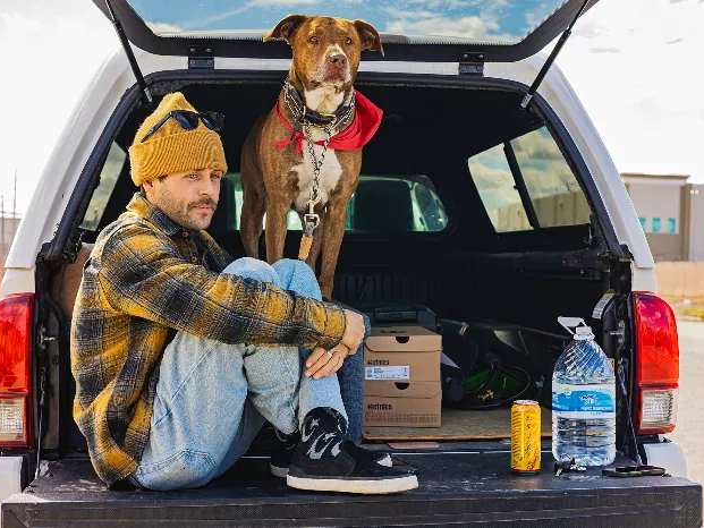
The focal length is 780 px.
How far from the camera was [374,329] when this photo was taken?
3335 mm

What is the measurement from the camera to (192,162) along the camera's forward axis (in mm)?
2262

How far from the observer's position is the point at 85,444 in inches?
97.1

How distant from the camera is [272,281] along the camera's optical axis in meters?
2.22

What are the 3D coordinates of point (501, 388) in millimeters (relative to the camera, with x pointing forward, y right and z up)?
(3695, 713, -591)

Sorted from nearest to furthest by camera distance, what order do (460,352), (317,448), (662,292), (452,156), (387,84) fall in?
1. (317,448)
2. (387,84)
3. (460,352)
4. (452,156)
5. (662,292)

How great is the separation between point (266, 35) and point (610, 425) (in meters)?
1.83

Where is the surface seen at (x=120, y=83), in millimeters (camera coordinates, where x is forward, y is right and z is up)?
(2642, -779, 609)

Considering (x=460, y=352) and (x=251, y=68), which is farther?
(x=460, y=352)

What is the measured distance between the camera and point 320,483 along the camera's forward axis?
205cm

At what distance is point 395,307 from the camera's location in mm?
3700

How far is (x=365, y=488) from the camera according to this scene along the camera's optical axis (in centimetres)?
201

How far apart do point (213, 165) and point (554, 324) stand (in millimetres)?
1829

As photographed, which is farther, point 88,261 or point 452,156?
point 452,156

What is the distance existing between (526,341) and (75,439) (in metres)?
2.23

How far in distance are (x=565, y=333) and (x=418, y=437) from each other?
85 centimetres

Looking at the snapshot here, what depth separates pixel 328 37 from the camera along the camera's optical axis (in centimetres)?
316

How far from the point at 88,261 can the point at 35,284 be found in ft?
1.17

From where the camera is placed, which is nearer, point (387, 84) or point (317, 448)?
point (317, 448)

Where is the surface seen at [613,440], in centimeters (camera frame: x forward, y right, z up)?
(254, 86, -58)

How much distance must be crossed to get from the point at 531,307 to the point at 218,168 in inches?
79.7

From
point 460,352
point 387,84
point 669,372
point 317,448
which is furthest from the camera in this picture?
point 460,352

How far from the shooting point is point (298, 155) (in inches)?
138
